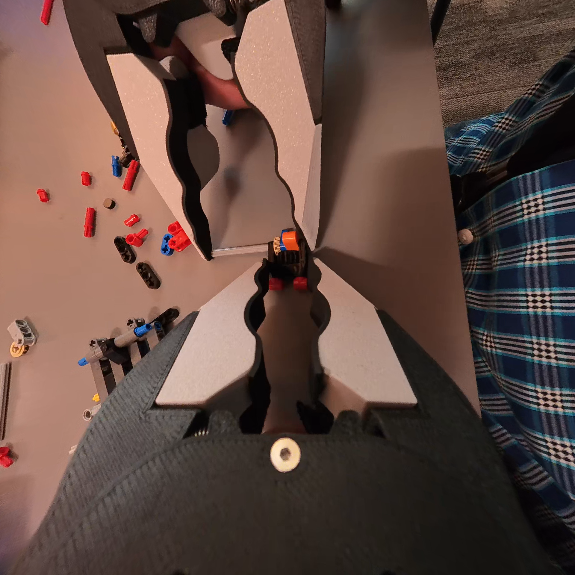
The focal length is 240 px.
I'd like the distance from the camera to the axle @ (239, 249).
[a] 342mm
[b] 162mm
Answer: [b] 162mm
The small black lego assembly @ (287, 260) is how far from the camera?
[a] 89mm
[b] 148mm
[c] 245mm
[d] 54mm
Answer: [b] 148mm
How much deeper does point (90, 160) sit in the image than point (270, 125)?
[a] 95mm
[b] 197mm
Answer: [a] 95mm
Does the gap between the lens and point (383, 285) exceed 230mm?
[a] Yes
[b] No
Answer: [b] No
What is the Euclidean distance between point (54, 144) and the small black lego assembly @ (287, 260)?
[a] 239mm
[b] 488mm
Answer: [a] 239mm
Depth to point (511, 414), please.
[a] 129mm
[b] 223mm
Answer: [a] 129mm
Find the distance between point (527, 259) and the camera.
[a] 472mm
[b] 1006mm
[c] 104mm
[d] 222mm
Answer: [c] 104mm
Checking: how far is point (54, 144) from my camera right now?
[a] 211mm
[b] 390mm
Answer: [a] 211mm
